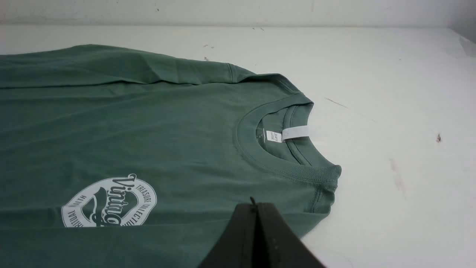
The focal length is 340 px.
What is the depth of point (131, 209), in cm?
31.1
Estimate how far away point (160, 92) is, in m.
0.498
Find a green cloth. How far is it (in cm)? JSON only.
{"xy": [138, 150], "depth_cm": 38.6}
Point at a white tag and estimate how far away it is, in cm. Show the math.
Location: (298, 131)
Edge pixels: (282, 135), (308, 130)
Apparent span = sqrt((308 - 282)**2 + (135 - 130)**2) = 26 px
Physical span ~ 3.4 cm
Depth = focal length * physical span / apparent span = 340 * 3.4 / 26 = 44.5 cm
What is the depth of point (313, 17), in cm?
75.9
